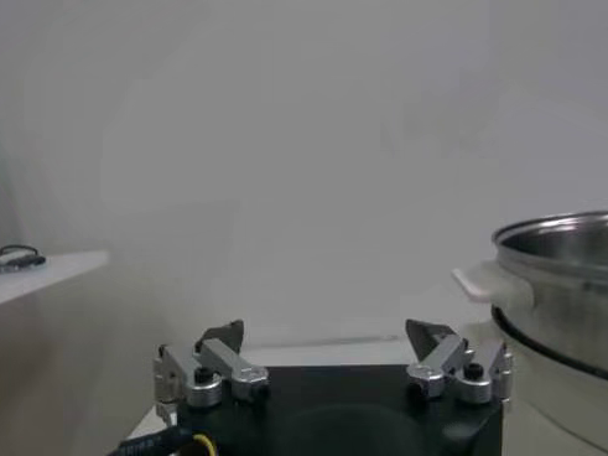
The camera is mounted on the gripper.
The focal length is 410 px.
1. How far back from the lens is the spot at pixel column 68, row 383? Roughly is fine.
I'd say 782mm.
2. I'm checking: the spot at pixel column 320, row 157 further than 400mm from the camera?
yes
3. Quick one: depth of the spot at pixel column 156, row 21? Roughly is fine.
Somewhere near 678mm.
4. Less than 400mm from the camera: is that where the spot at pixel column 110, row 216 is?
no
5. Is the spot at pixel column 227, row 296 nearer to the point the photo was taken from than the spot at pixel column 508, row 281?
no
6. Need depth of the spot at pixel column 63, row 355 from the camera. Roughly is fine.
Close to 775mm.
